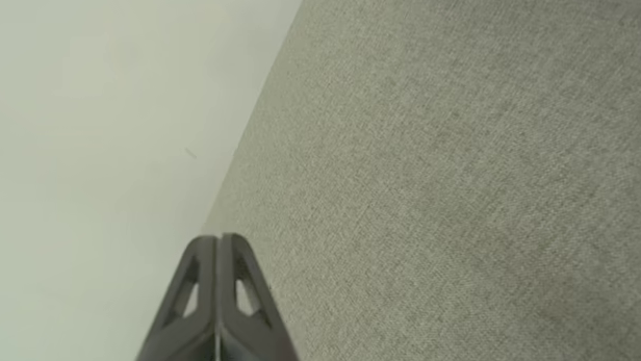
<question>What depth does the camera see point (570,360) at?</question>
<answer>The distance from the camera to point (570,360) is 162 millimeters.</answer>
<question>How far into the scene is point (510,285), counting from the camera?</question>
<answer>From where the picture was taken, point (510,285) is about 188 millimeters away.</answer>
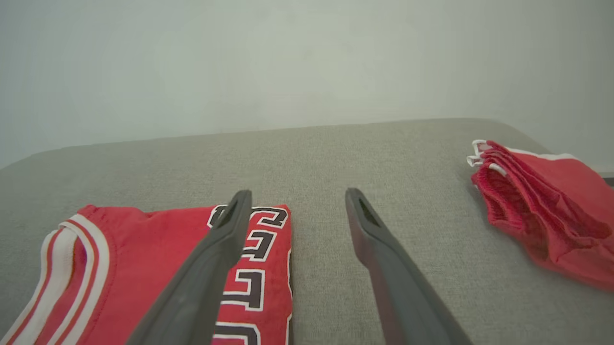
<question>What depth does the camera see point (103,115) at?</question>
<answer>The distance from the camera to point (103,115) is 621 millimeters.</answer>
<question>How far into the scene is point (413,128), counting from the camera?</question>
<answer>From where the picture was taken, point (413,128) is about 405 millimeters away.</answer>
